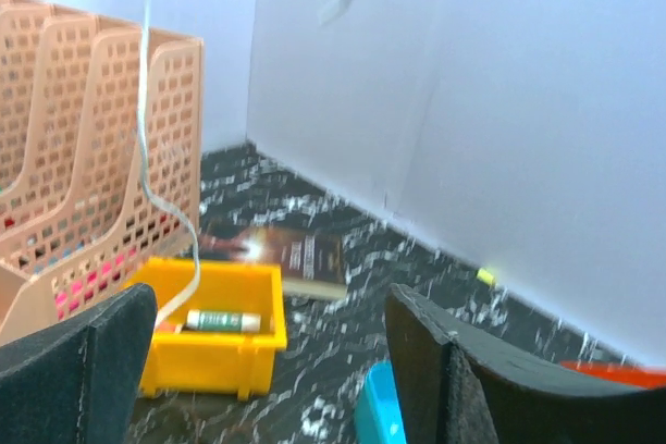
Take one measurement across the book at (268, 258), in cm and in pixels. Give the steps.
True size: about 19.6 cm
Endpoints: (200, 249), (343, 269)
Size in the image = sqrt((343 - 200)^2 + (269 - 249)^2) = 144 px
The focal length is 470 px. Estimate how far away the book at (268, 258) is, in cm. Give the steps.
Depth = focal length * true size / size in the image = 470 * 19.6 / 144 = 64.0 cm
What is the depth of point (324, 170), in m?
0.90
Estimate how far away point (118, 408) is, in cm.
11.7
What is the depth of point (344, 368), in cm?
51.2
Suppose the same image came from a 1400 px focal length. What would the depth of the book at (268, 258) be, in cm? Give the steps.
Depth = focal length * true size / size in the image = 1400 * 19.6 / 144 = 190.6 cm
